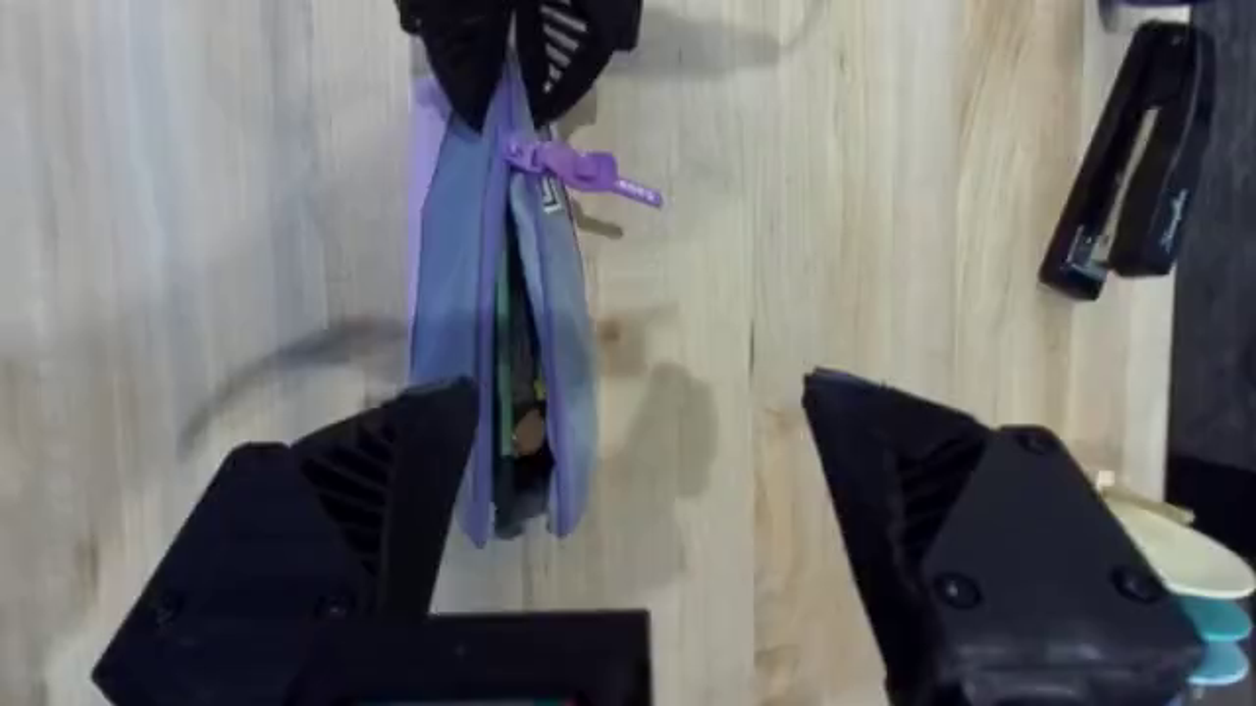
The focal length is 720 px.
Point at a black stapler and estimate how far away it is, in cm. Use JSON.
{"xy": [1119, 232], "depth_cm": 43.4}
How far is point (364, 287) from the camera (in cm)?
35.8
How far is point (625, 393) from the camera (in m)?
0.397
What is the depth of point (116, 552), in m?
0.338
